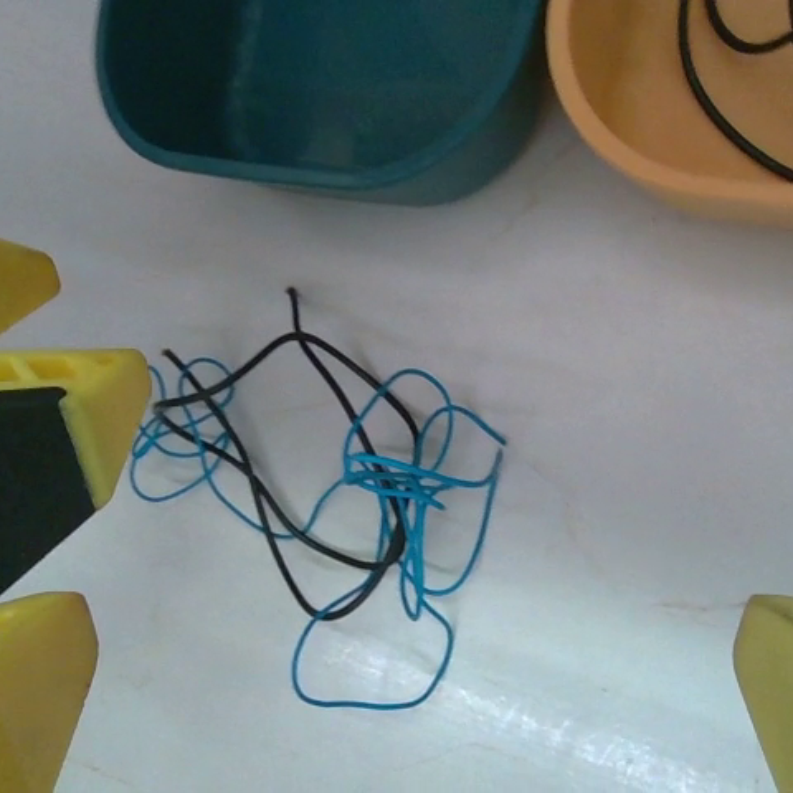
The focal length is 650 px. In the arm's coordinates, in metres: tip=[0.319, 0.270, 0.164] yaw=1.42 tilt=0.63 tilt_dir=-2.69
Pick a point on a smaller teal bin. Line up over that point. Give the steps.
Smaller teal bin: at (367, 99)
Where the gripper would land: (571, 507)
Offset right in the picture ≈ -0.079 m
Offset up in the picture ≈ 0.160 m
Picture right, in the arm's axes = (cos(yaw), sin(yaw)) = (cos(1.42), sin(1.42)) = (0.150, 0.989)
Picture up, in the arm's axes = (-sin(yaw), cos(yaw)) = (-0.989, 0.150)
Move = offset right × picture right + offset up × picture up = -0.079 × (0.150, 0.989) + 0.160 × (-0.989, 0.150) = (-0.170, -0.054) m
New position = tip + move = (0.319, 0.270) + (-0.170, -0.054) = (0.149, 0.216) m
Length of the move = √((-0.170)² + (-0.054)²) = 0.178 m
Already lined up (within 0.02 m)? 0.178 ≥ 0.02, so no
